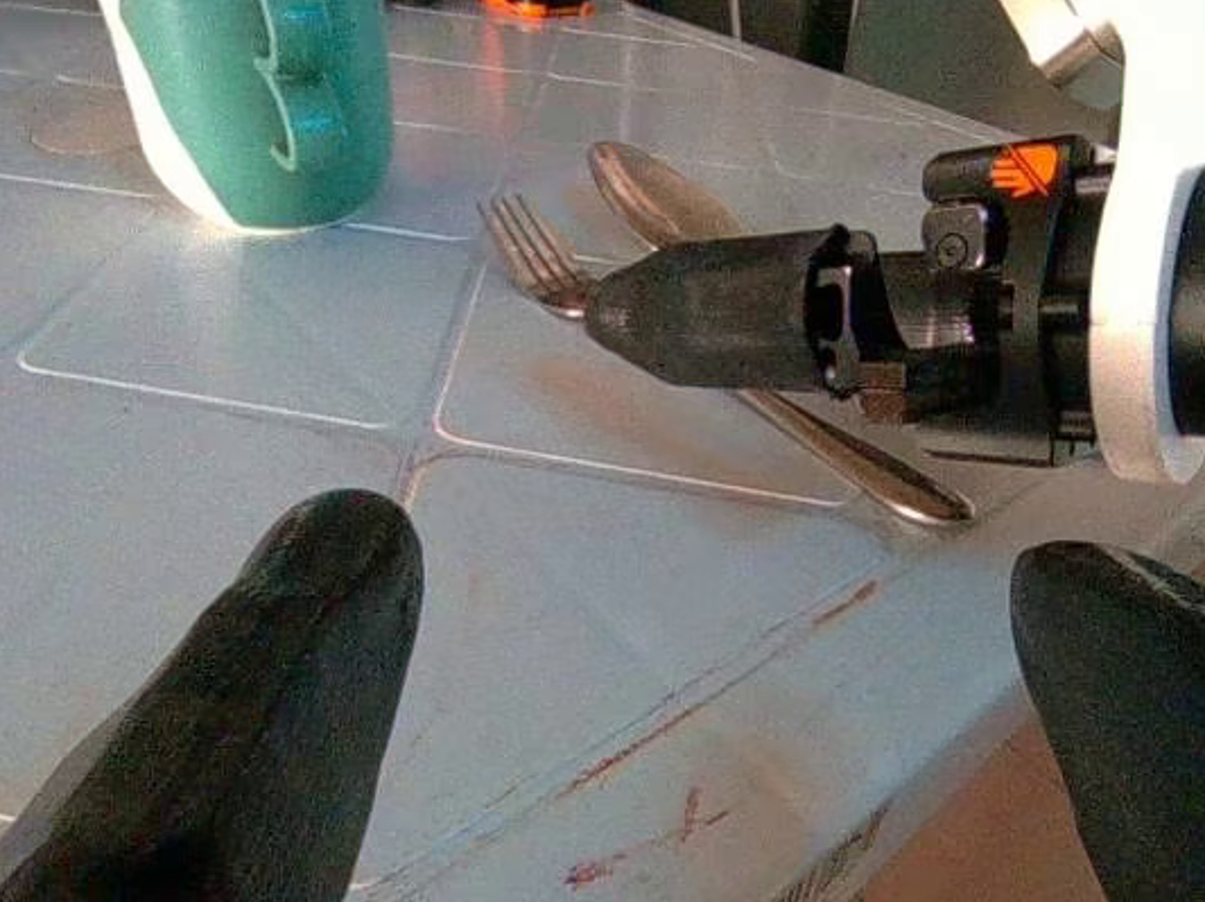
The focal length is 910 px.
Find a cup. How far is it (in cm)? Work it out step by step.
Pixel: (254, 62)
Opposite edges: (129, 96), (387, 96)
Size in the image = 387 - 129 = 258 px
Physical size ≈ 7.0 cm
Depth = focal length * physical size / size in the image = 910 * 7.0 / 258 = 24.7 cm
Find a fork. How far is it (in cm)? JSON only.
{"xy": [541, 261], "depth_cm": 28.1}
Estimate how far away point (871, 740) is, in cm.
15.6
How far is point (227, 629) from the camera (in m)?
0.070
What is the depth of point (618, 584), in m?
0.179
